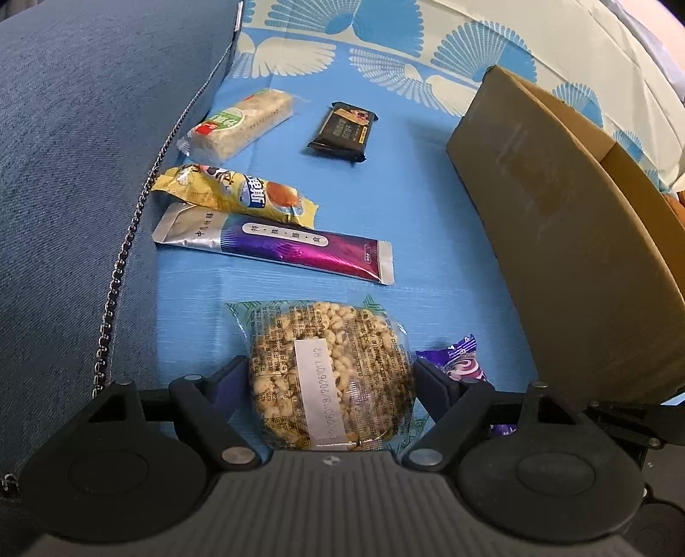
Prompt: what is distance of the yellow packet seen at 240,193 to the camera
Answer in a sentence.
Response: As far as I can tell, the yellow packet seen at 240,193 is 200mm from the camera.

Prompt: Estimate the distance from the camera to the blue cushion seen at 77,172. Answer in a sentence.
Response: The camera sees the blue cushion seen at 77,172 at a depth of 89mm.

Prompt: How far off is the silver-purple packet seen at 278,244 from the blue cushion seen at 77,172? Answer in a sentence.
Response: The 3D distance between the blue cushion seen at 77,172 and the silver-purple packet seen at 278,244 comes to 127mm.

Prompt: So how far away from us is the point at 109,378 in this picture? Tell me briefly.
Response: From the lens, the point at 109,378 is about 105mm away.

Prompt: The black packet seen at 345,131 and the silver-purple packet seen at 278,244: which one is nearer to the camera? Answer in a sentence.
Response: Between the silver-purple packet seen at 278,244 and the black packet seen at 345,131, the nearer to the camera turns out to be the silver-purple packet.

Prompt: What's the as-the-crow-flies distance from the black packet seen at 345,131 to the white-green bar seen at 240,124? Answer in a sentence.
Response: As the crow flies, the black packet seen at 345,131 to the white-green bar seen at 240,124 is 100mm.

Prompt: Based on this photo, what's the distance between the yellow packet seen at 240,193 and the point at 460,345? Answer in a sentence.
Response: Taking depth into account, the yellow packet seen at 240,193 and the point at 460,345 are 171mm apart.

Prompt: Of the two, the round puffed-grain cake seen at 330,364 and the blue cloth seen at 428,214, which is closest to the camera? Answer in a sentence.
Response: From the camera's viewpoint, the closer of the round puffed-grain cake seen at 330,364 and the blue cloth seen at 428,214 is the round puffed-grain cake.

